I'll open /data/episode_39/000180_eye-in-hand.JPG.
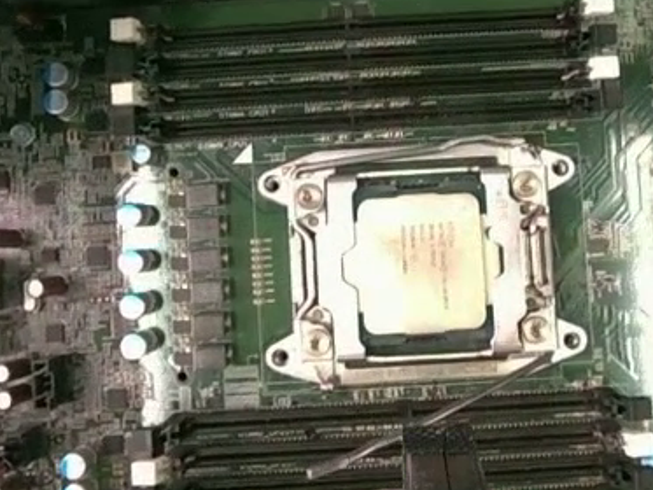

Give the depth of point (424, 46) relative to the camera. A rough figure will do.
22 centimetres

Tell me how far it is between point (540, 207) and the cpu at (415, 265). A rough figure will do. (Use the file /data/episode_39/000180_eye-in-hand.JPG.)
4 centimetres

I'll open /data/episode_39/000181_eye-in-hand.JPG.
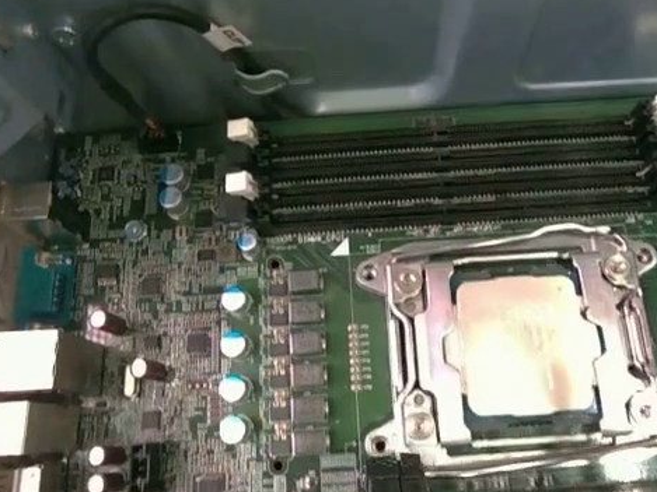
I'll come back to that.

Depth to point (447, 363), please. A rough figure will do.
17 centimetres

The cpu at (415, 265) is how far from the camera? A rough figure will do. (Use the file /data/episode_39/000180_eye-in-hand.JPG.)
22 centimetres

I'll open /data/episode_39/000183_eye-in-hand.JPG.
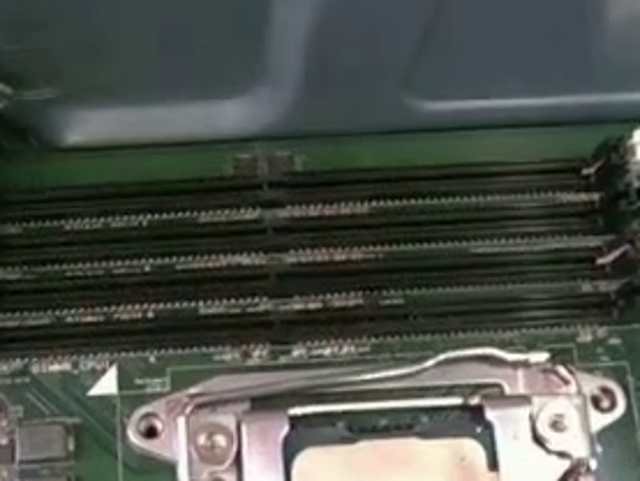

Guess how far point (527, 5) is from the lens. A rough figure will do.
18 centimetres

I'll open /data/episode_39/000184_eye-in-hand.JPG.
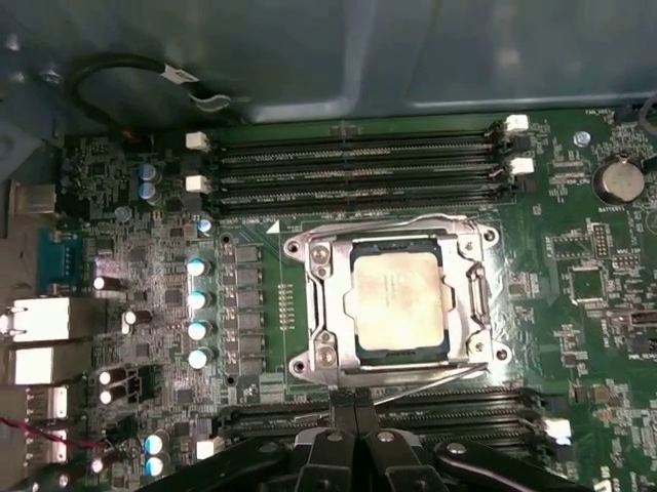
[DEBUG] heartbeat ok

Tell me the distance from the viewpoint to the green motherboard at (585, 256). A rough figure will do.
19 centimetres

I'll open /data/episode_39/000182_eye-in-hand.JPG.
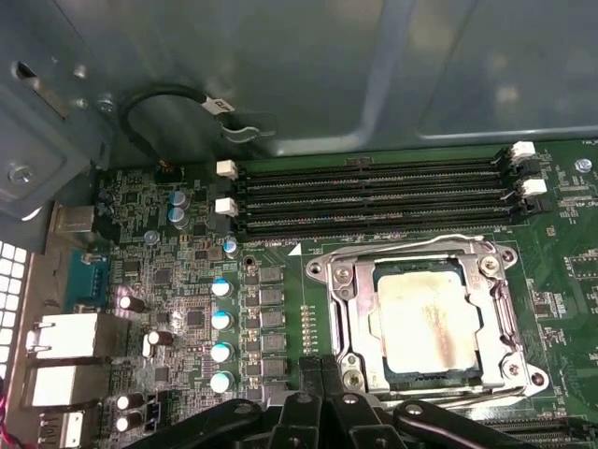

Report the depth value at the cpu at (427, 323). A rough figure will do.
16 centimetres

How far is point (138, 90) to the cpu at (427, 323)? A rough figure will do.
16 centimetres

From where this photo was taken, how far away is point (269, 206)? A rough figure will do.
19 centimetres

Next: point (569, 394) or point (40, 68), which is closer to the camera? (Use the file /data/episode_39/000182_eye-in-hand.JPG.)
point (40, 68)

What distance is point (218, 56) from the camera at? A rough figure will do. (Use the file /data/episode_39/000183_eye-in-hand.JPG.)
18 centimetres

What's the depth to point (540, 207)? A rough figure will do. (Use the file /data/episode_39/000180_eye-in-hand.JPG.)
22 centimetres

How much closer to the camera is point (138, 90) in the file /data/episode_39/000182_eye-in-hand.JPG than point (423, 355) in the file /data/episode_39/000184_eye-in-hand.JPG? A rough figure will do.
4 centimetres

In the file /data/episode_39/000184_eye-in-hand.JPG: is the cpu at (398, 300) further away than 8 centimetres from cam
yes

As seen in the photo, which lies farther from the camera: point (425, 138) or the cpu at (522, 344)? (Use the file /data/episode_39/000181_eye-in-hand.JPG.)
point (425, 138)

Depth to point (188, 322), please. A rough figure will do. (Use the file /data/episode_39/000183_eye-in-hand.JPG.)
19 centimetres

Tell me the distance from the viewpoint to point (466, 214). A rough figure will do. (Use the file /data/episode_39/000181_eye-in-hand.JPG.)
19 centimetres

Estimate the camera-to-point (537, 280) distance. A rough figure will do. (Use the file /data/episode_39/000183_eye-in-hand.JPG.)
20 centimetres

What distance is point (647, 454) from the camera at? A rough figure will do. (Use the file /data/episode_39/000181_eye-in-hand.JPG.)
16 centimetres

